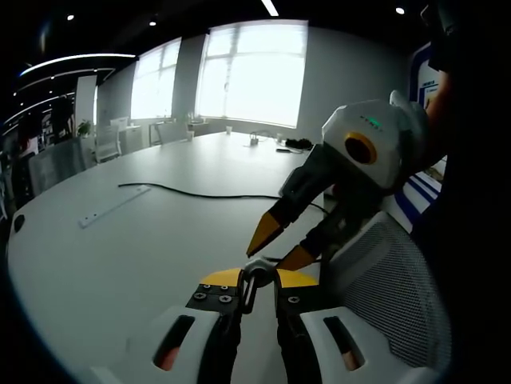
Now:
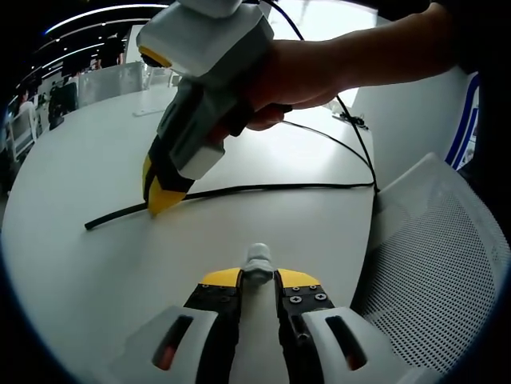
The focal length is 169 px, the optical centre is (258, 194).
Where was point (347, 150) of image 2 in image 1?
hidden
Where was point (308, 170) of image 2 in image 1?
hidden
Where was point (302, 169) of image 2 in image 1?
hidden
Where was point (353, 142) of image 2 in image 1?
hidden
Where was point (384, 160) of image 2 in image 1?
hidden
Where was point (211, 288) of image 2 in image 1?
on the gripper
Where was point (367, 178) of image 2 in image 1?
hidden
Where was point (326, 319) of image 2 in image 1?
on the gripper
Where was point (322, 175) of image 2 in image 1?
hidden
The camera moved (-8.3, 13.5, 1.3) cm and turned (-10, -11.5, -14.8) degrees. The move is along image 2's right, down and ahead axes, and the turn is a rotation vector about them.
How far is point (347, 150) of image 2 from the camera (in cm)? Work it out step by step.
In image 1: hidden, so can't triangulate
Estimated depth: about 48.7 cm
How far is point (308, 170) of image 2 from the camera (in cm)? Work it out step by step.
In image 1: hidden, so can't triangulate
Estimated depth: about 30.0 cm
